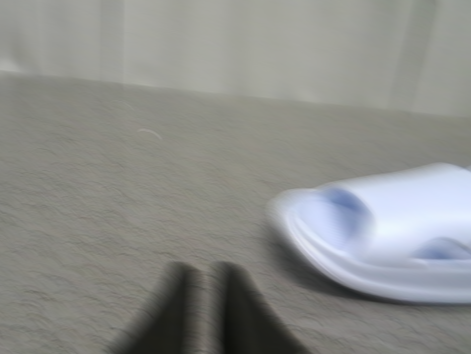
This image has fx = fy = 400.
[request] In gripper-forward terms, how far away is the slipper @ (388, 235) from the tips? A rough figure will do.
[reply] 10 cm
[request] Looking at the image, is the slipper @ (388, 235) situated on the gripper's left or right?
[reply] right
